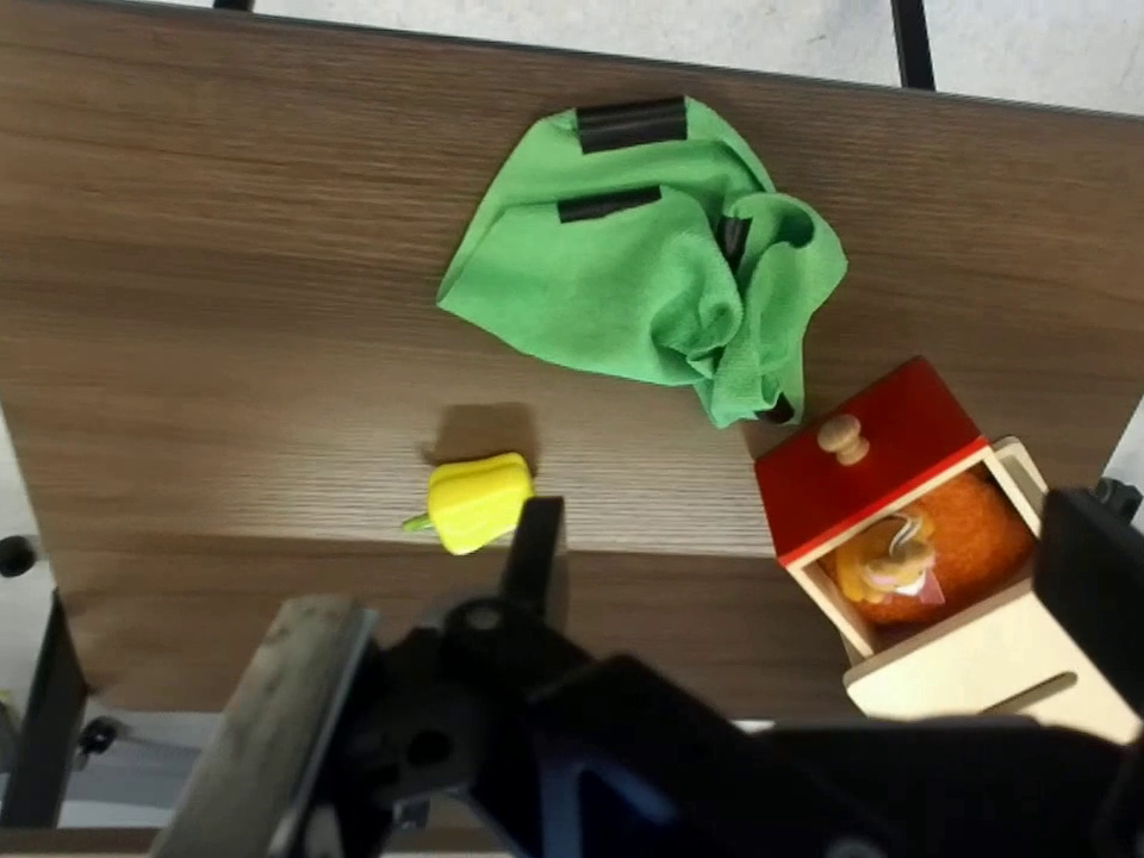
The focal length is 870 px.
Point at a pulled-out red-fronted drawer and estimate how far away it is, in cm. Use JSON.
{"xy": [899, 434], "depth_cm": 45.1}
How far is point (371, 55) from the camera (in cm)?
38.4
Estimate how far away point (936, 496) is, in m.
0.452
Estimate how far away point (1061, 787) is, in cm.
8.7
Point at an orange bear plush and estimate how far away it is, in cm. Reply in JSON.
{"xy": [969, 536], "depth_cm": 46.4}
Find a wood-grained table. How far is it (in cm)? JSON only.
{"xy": [193, 297], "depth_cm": 44.0}
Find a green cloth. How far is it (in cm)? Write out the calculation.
Location: (611, 285)
Edges: (492, 182), (818, 307)
Apparent span = √((818 − 492)² + (307 − 182)²) = 349 px
Real span ≈ 16.8 cm
Depth = focal length × real span ÷ apparent span = 870 × 16.8 ÷ 349 = 41.9 cm
